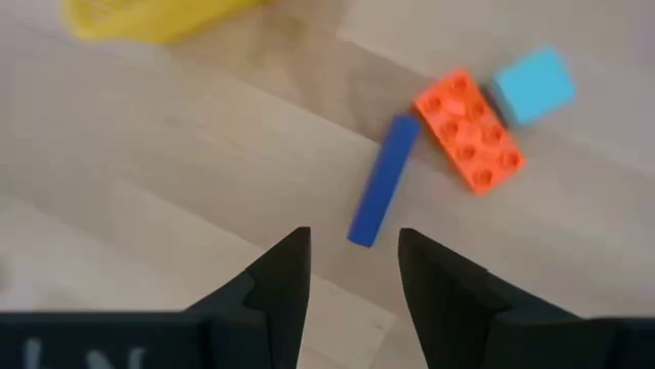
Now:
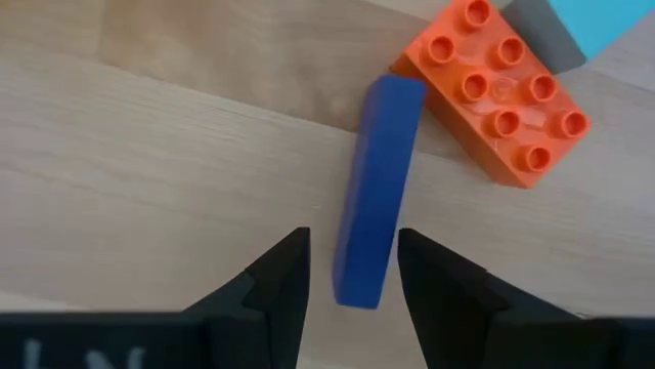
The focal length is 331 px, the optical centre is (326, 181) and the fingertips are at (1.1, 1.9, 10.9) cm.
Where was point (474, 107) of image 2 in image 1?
[450, 141]
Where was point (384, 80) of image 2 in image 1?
[397, 117]
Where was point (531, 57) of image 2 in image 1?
[491, 116]
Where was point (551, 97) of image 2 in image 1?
[499, 141]
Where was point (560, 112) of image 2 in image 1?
[502, 151]
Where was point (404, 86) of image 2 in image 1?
[407, 123]
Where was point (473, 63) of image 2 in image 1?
[453, 115]
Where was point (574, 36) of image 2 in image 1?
[514, 108]
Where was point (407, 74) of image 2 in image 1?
[416, 115]
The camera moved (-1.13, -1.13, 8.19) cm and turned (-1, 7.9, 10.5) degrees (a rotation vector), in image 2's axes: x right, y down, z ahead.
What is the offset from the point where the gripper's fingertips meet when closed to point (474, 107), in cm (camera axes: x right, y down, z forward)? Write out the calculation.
Match in image 1: (450, 141)
Lens distortion: small
Without the rotation = (450, 141) rotated by (1, -7.9, -10.5) degrees = (391, 120)
Disparity in x = 391 - 474 = -83 px
Pixels from centre = 391 - 326 = 65 px
Depth = (focal length * move right - pixels from centre * move ahead) / disparity = (331 * (-1.13) - 65 * 8.19) / (-83) = (-374.03 - 532.35) / (-83) = -906.38 / (-83) = 10.9 cm
Right of the camera = (x - centre x) * depth / focal length = (474 - 326) * 10.9 / 331 = 4.9 cm
Down from the camera = (y - centre y) * depth / focal length = (107 - 181) * 10.9 / 331 = -2.4 cm
Offset = (right, down, depth) - fingertips = (4.9, -2.4, 10.9) - (1.1, 1.9, 10.9) = (3.8, -4.3, 0.0) cm
If I closed now, would that point be between the fingertips? no
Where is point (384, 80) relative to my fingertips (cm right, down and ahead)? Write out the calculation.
Match in image 1: (397, 117)
Lens distortion: small
Without the rotation = (397, 117) rotated by (1, -7.9, -10.5) degrees = (338, 105)
Disparity in x = 338 - 384 = -46 px
Pixels from centre = 338 - 326 = 12 px
Depth = (focal length * move right - pixels from centre * move ahead) / disparity = (331 * (-1.13) - 12 * 8.19) / (-46) = (-374.03 - 98.28) / (-46) = -472.31 / (-46) = 10.3 cm
Right of the camera = (x - centre x) * depth / focal length = (384 - 326) * 10.3 / 331 = 1.8 cm
Down from the camera = (y - centre y) * depth / focal length = (80 - 181) * 10.3 / 331 = -3.1 cm
Offset = (right, down, depth) - fingertips = (1.8, -3.1, 10.3) - (1.1, 1.9, 10.9) = (0.7, -5.0, -0.6) cm
If I closed now, would that point be between the fingertips? no
